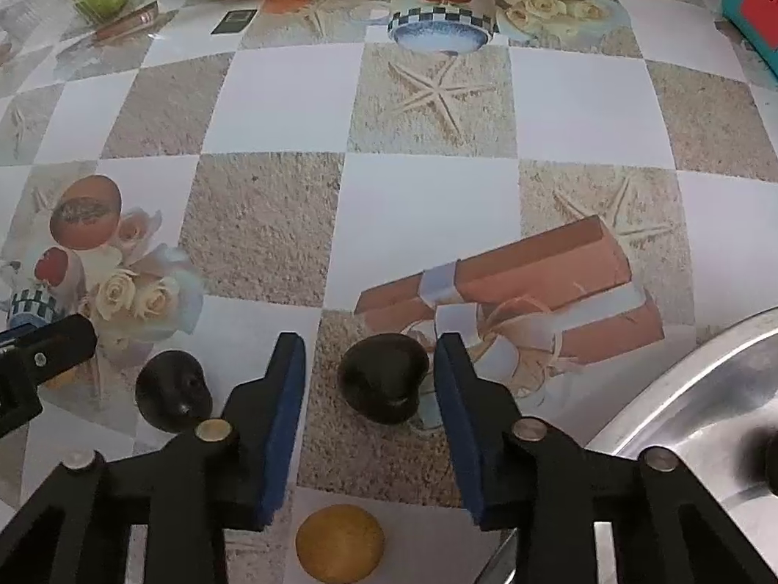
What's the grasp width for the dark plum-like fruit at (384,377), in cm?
About 2.6 cm.

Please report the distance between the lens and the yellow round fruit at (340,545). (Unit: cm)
About 10.1 cm.

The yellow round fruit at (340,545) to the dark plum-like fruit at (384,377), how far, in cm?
About 5.1 cm.

